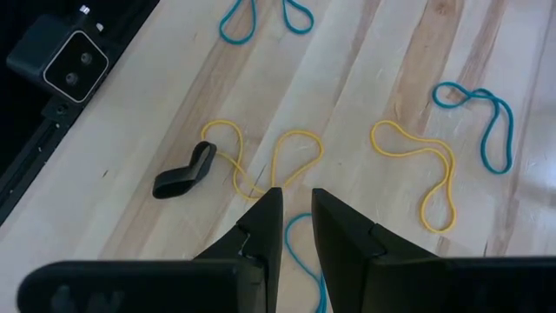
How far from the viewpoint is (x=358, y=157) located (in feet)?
0.826

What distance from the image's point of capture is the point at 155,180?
21.4cm

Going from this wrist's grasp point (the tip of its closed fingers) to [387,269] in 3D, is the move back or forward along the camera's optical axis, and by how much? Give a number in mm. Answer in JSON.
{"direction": "back", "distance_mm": 55}

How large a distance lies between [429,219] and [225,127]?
0.196m

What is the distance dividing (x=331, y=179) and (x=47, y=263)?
0.224 meters

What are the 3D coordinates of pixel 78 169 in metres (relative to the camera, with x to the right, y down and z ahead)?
(-0.154, 0.011, 0.217)

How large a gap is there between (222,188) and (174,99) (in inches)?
3.40

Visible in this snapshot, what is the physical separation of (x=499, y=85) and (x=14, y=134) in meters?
0.443

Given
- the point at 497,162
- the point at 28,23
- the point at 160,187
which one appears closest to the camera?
the point at 160,187

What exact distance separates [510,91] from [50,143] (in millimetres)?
429

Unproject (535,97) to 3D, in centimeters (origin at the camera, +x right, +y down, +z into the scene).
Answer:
(27.1, -6.0, 29.3)

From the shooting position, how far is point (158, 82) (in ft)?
0.791

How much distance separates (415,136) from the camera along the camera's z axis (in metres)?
0.264

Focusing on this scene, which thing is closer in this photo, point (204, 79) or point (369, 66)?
point (204, 79)

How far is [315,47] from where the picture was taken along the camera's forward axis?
0.270 metres

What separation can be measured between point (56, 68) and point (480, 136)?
0.359 metres

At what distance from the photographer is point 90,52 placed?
0.205 metres

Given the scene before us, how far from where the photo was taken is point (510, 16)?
313 millimetres

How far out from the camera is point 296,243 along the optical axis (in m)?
0.229

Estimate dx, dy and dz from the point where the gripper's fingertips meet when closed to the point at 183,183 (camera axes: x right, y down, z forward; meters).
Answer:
(-0.079, 0.002, 0.099)

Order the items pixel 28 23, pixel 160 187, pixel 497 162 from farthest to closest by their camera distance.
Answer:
pixel 497 162 → pixel 28 23 → pixel 160 187

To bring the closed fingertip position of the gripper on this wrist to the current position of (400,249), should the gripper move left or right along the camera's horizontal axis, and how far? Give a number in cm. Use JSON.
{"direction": "right", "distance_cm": 1.7}

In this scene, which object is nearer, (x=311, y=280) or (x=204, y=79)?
(x=311, y=280)

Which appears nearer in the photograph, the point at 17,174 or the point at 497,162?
the point at 17,174

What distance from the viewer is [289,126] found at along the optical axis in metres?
0.249

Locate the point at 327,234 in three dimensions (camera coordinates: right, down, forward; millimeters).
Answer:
(16, 24, 87)

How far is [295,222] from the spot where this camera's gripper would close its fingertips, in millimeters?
128
